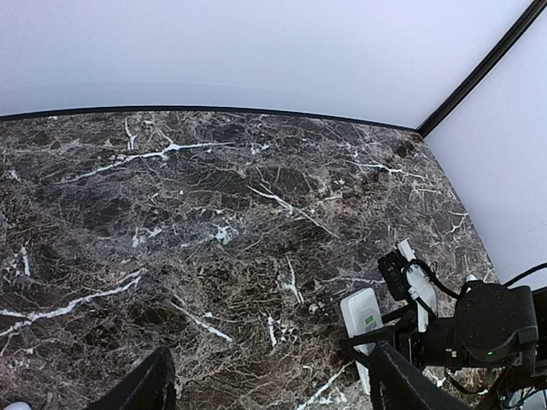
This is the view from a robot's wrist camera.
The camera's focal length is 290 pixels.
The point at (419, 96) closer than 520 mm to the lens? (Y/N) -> N
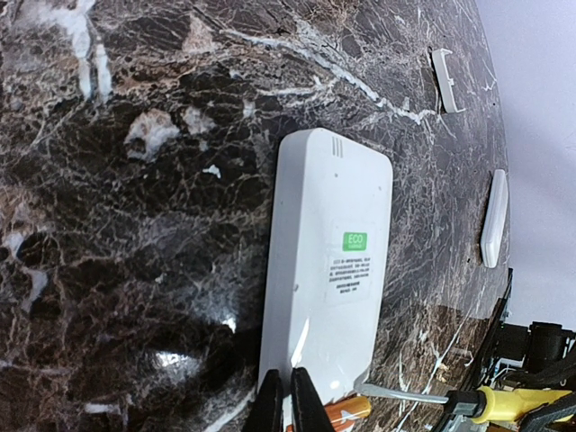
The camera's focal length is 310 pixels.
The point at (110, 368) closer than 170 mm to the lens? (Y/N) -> Y
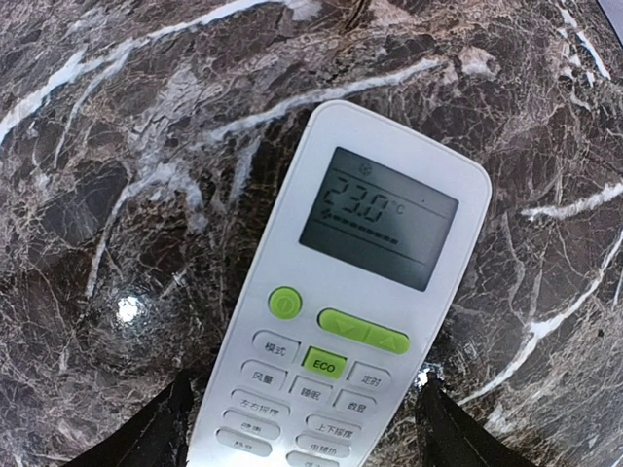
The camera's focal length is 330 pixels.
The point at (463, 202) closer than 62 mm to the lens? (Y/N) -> N
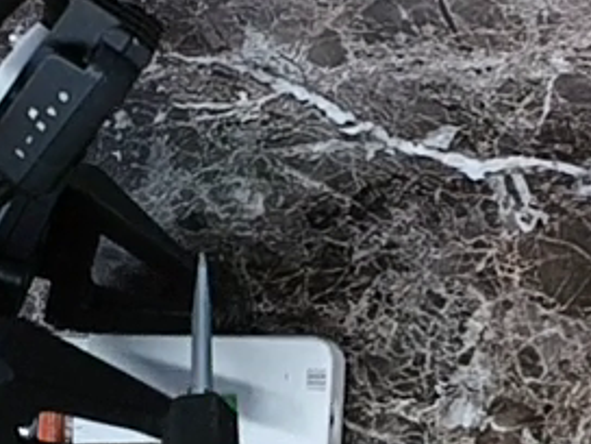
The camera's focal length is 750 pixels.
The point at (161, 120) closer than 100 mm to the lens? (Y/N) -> N
